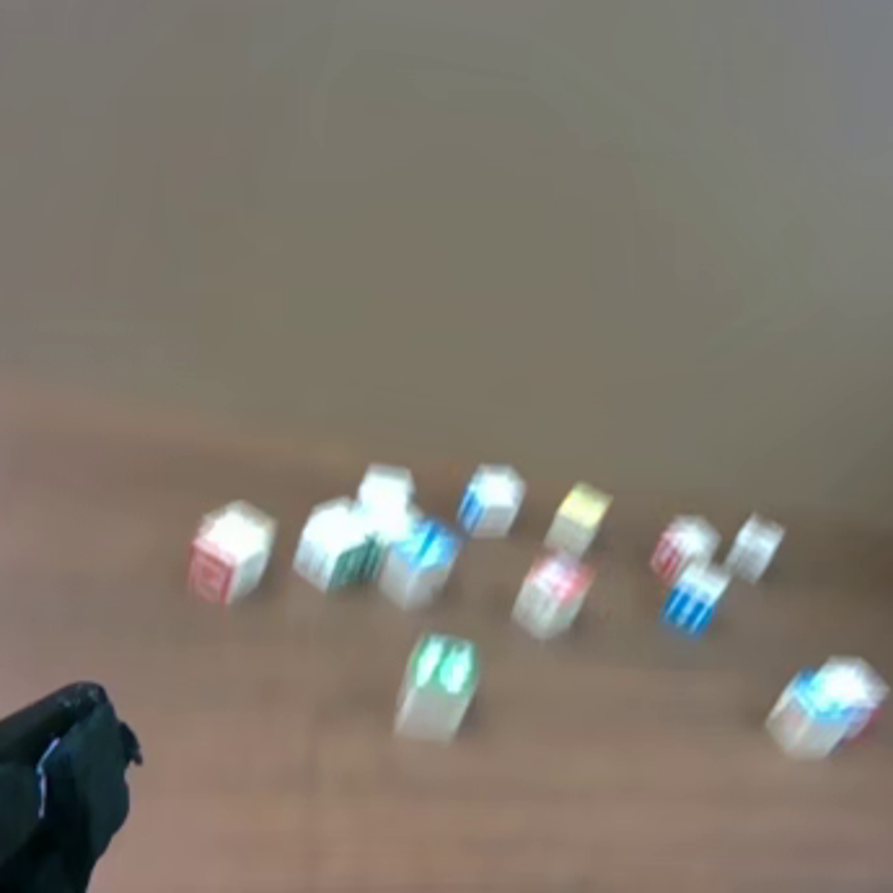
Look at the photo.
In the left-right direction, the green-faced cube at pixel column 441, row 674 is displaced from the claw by 4.4 centimetres to the left.
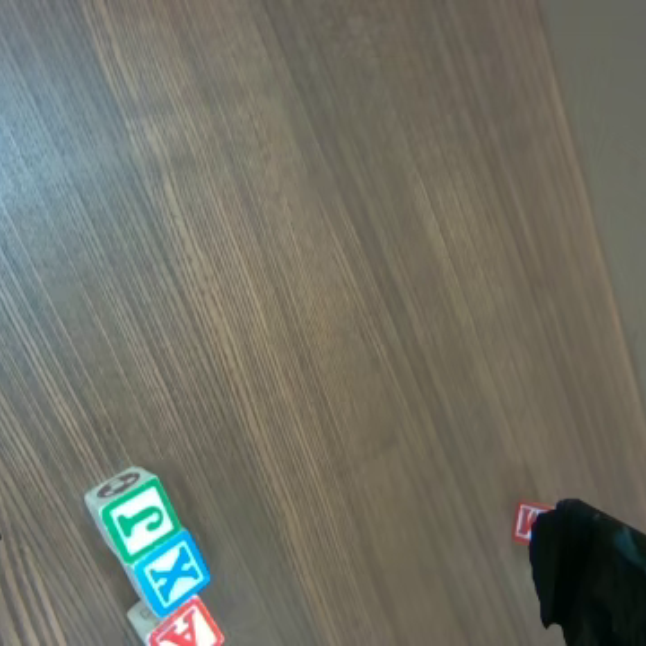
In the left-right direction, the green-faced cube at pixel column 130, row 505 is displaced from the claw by 6.0 centimetres to the left.
